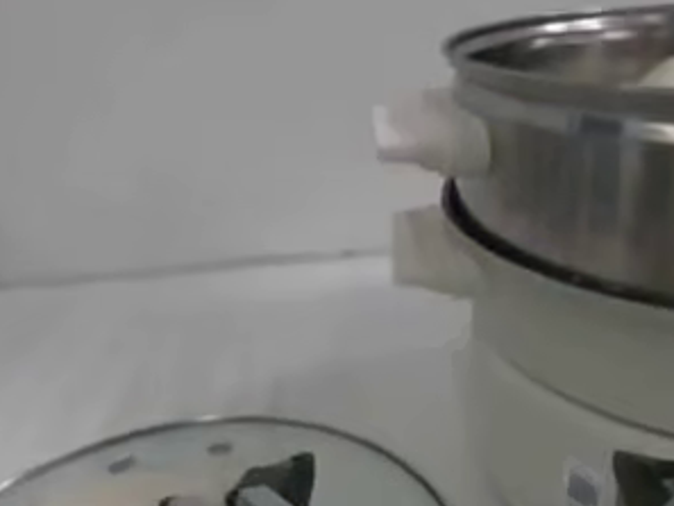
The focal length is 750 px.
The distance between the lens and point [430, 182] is 67.1 cm.
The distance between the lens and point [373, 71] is 63.3 cm.
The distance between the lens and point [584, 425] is 29.1 cm.
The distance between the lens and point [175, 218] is 68.3 cm.
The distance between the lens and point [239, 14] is 61.8 cm.
